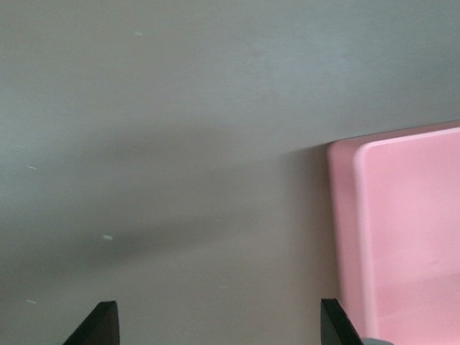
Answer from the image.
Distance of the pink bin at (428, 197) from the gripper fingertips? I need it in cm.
Estimated at 33.9 centimeters.

